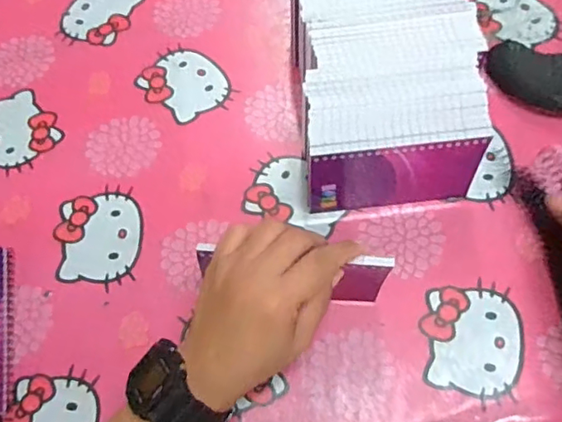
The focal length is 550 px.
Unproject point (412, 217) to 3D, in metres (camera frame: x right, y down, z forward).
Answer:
(0.108, 0.006, 0.464)

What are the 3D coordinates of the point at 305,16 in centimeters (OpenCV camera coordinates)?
(1.9, -15.7, 44.7)

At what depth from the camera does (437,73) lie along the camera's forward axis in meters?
0.423

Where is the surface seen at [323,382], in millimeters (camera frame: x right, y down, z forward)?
(31, 127, 413)

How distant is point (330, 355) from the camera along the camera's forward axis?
0.420 meters

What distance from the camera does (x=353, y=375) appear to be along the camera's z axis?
41.5 cm

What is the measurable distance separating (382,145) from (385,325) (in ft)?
0.451

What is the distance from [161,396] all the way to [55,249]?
191 mm

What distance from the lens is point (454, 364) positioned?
41.6cm

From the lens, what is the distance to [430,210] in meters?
0.465

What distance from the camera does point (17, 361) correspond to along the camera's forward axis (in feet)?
1.375

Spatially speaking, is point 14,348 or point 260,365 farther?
point 14,348

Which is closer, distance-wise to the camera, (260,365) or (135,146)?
(260,365)

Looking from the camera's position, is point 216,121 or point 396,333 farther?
point 216,121

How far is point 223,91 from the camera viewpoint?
1.702 feet

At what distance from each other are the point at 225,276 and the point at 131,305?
0.132m

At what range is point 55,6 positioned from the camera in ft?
1.842

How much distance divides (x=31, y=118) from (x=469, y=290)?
0.413 m

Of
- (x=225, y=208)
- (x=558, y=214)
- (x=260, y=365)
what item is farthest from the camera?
(x=225, y=208)

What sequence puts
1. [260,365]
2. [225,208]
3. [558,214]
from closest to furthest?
[260,365], [558,214], [225,208]

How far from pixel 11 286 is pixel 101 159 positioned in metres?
0.132

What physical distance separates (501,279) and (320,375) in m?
0.160

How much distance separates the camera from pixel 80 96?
517 mm
